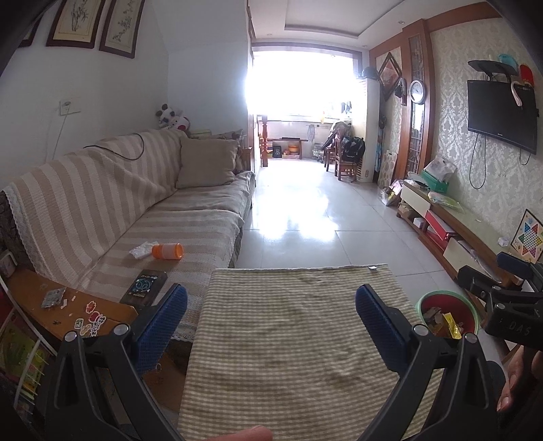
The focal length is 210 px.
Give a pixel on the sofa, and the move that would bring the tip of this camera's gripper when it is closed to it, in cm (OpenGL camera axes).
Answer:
[143,217], offset (-73.8, 9.8, -90.0)

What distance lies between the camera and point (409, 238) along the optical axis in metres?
1.56

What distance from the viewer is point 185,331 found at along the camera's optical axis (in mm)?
449

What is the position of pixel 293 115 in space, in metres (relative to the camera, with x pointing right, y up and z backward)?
(0.473, 2.469, -4.049)

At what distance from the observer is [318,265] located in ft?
4.28

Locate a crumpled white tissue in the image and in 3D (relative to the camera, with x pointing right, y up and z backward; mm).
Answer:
[143, 250], at (-522, -89, -727)

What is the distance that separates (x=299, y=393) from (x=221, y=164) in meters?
1.55

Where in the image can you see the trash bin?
(448, 315)

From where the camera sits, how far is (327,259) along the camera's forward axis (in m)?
1.36

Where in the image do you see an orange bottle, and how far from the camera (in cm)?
(167, 252), 67.9 cm

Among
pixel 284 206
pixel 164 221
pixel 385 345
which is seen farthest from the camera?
pixel 284 206

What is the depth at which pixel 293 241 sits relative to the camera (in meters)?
1.55

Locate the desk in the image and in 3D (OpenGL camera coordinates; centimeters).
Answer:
[292, 339], at (4.2, -23.1, -38.8)

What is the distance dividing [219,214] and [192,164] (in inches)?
28.23

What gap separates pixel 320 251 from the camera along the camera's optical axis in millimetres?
1437

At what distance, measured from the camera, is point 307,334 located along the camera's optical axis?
0.40 meters

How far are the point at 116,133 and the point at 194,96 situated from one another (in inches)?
37.07

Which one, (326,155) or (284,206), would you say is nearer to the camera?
(284,206)

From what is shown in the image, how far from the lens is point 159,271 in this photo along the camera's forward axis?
0.60m

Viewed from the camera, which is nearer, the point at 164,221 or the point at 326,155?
the point at 164,221

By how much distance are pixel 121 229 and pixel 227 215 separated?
1.855 feet

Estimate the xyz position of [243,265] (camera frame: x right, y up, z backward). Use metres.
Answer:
(-0.183, -0.232, -1.304)
